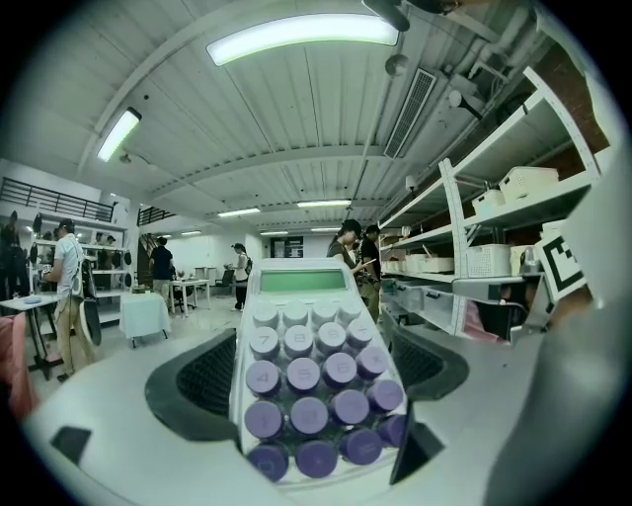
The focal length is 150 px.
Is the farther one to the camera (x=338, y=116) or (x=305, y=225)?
(x=305, y=225)

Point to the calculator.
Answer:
(314, 380)

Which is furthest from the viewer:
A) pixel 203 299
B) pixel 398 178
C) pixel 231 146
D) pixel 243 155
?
pixel 203 299

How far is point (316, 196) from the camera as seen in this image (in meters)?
3.78

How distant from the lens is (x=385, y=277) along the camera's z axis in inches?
102.09

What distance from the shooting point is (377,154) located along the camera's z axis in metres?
1.88

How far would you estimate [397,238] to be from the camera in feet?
7.41

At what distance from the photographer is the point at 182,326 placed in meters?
2.14

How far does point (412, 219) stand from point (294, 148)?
2249 mm

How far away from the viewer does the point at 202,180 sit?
2243mm

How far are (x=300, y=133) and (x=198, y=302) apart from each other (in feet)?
16.04

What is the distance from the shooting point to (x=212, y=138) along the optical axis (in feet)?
5.15

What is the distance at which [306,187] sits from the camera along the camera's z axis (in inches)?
130.03

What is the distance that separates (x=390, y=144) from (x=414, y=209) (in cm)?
91.4

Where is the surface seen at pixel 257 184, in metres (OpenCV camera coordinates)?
(-1.254, -1.551, 3.009)

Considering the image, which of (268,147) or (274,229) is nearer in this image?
(268,147)

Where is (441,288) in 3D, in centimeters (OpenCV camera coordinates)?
(127.8, 33.8, 120.6)

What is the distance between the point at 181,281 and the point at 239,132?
10.903 ft
